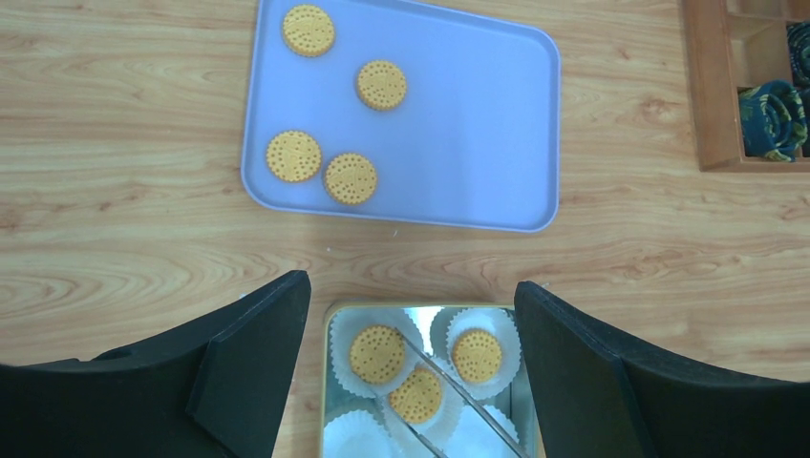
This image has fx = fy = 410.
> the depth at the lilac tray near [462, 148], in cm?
41.7
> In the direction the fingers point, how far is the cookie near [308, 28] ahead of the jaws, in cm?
30.9
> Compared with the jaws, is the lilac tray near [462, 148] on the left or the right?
right
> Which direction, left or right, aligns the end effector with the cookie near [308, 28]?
left
